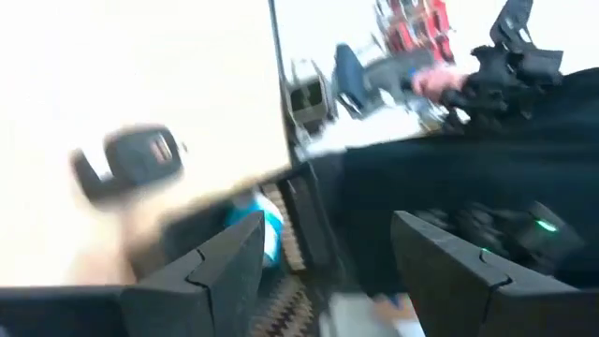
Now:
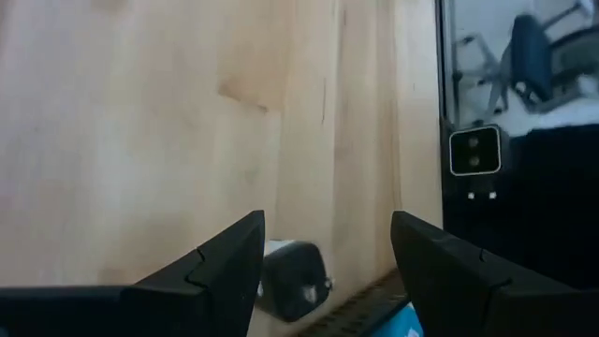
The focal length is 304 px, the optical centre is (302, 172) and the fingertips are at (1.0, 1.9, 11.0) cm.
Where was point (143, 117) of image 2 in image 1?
out of view
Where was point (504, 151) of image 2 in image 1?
[328, 98]
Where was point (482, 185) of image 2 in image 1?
[315, 129]
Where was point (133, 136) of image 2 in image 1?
out of view
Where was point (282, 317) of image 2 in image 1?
[130, 182]
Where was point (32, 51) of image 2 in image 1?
out of view
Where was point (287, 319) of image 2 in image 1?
[137, 185]
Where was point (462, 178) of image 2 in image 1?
[300, 122]
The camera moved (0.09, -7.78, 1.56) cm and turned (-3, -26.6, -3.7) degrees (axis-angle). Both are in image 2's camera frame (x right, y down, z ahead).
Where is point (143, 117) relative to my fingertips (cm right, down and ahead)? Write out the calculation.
Match in image 1: out of view, so can't triangulate
Depth ≈ 17.2 cm
Right of the camera = (x - centre x) × depth / focal length = (143 - 302) × 17.2 / 304 = -9.0 cm
Down from the camera = (y - centre y) × depth / focal length = (117 - 172) × 17.2 / 304 = -3.1 cm
Offset = (right, down, depth) - fingertips = (-9.0, -3.1, 17.2) - (1.0, 1.9, 11.0) = (-10.0, -5.0, 6.2) cm
If I closed now, would that point be between the fingertips? no
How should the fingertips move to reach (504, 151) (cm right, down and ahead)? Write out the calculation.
Match in image 1: (328, 98)
Lens distortion: small
Corrected for the turn = (328, 98) rotated by (3, 26.6, 3.7) degrees = (497, 73)
Parallax in y = 73 - 151 = -78 px
Pixels from centre = 73 - 172 = -99 px
Depth = (focal length × move down - pixels from centre × move ahead) / parallax = (304 × (-7.78) - (-99) × 1.56) / (-78) = (-2365.12 - (-154.44)) / (-78) = -2210.68 / (-78) = 28.3 cm
Right of the camera ≈ 19.1 cm
Down from the camera ≈ -2.0 cm
Offset = (right, down, depth) - fingertips = (19.1, -2.0, 28.3) - (1.0, 1.9, 11.0) = (18.1, -3.9, 17.3) cm
If I closed now, would that point be between the fingertips? no
